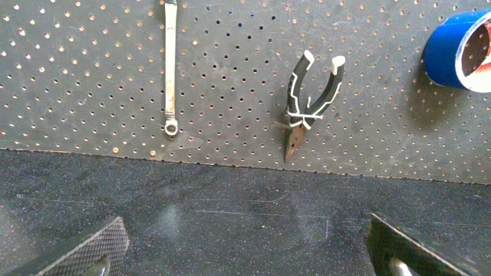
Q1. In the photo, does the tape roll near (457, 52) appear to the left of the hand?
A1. no

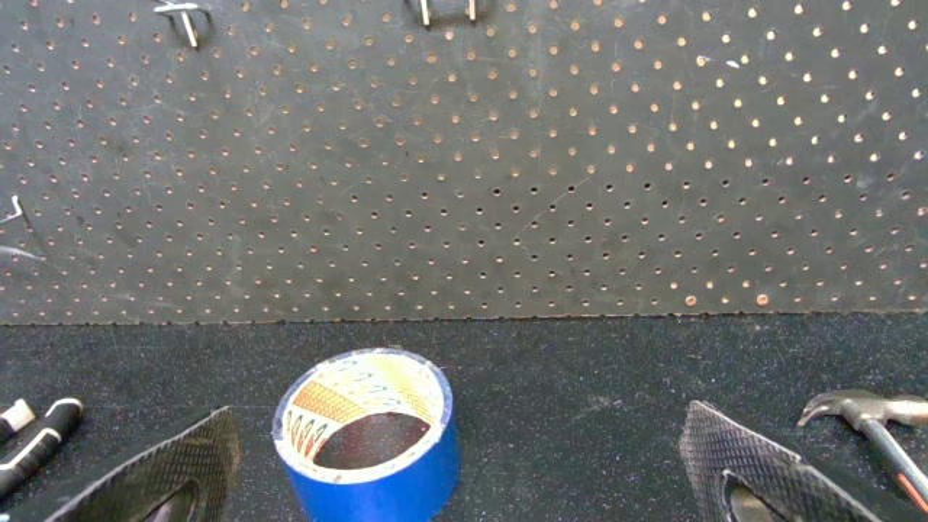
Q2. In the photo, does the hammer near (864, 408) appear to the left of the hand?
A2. no

